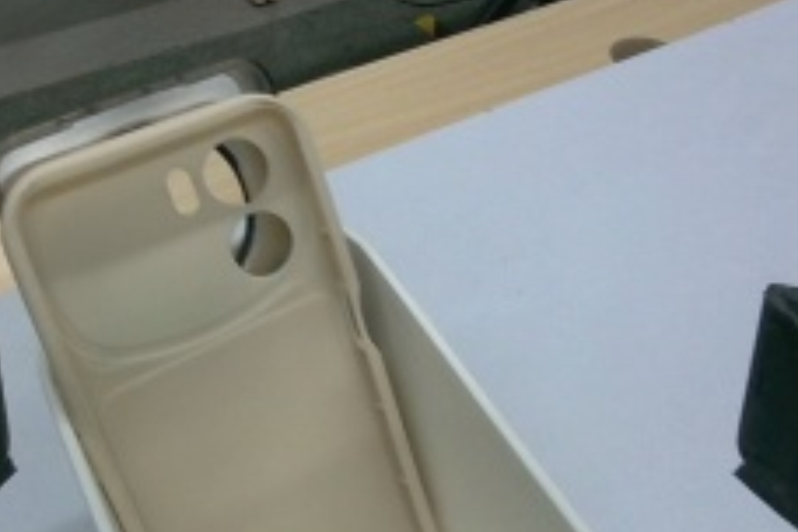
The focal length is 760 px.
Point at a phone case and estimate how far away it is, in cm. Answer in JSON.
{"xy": [173, 246], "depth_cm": 19.9}
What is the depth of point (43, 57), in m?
1.669
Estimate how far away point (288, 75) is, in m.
1.611
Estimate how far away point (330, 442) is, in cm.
22.1
